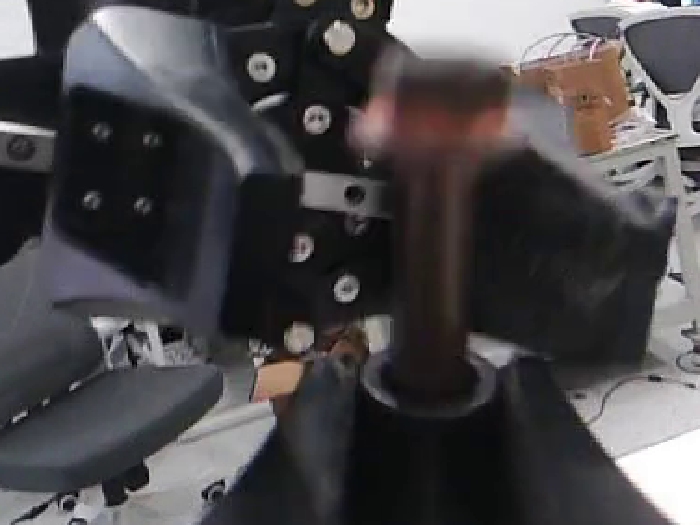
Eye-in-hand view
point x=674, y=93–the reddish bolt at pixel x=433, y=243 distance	3.4 metres
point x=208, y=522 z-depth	0.1 metres
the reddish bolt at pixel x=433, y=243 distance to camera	0.1 metres
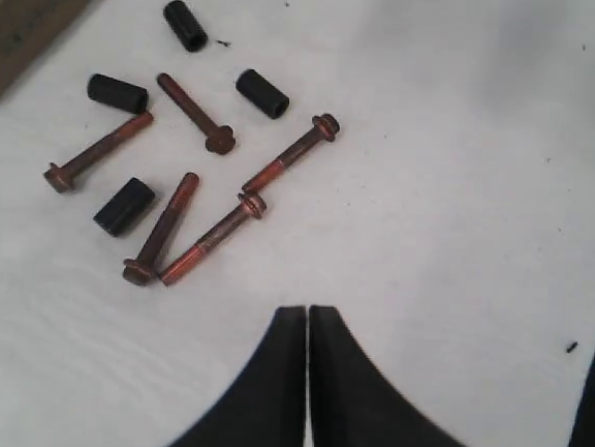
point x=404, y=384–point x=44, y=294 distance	0.2 metres
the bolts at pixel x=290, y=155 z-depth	0.3 metres
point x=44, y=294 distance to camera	0.3 metres
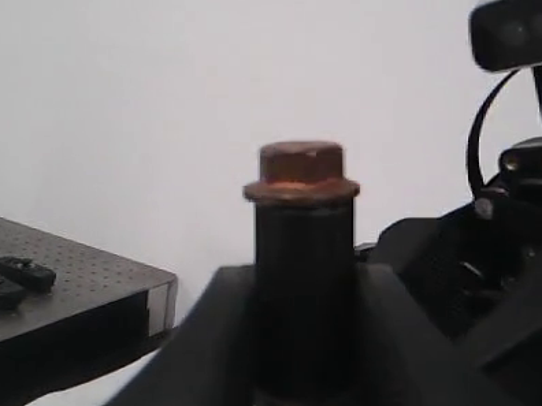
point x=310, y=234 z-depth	0.1 metres
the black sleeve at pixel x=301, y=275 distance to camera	0.1 metres
